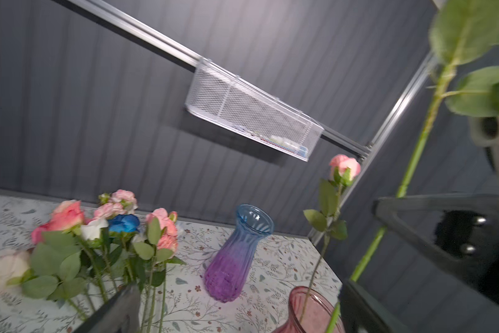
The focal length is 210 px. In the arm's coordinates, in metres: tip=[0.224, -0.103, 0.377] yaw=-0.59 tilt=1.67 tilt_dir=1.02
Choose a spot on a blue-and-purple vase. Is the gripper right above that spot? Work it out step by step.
Blue-and-purple vase: at (238, 251)
Going straight down, the gripper lands: below the picture
Offset right in the picture ≈ 0.099 m
Offset up in the picture ≈ 0.318 m
Picture right, in the arm's axes = (cos(yaw), sin(yaw)) = (cos(-0.59), sin(-0.59)) = (0.831, -0.556)
Picture up, in the arm's axes = (-sin(yaw), cos(yaw)) = (0.556, 0.831)
Move = offset right × picture right + offset up × picture up = 0.099 × (0.831, -0.556) + 0.318 × (0.556, 0.831) = (0.259, 0.209) m
Target = tip + move = (0.224, -0.103) + (0.259, 0.209) = (0.483, 0.106) m
Length of the move = √(0.259² + 0.209²) = 0.333 m
Lined up (within 0.02 m)? 0.333 ≥ 0.02, so no
